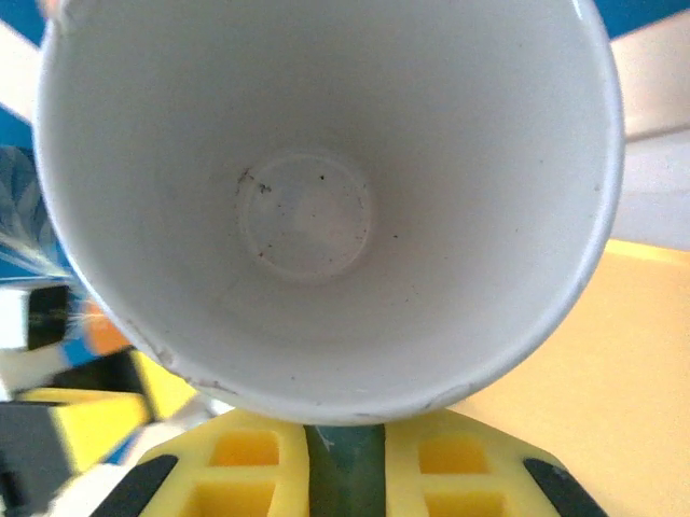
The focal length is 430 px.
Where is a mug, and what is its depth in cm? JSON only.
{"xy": [336, 207], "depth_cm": 15.5}
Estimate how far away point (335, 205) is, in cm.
15.5
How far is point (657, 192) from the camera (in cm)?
44.7
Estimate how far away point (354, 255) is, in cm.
15.1
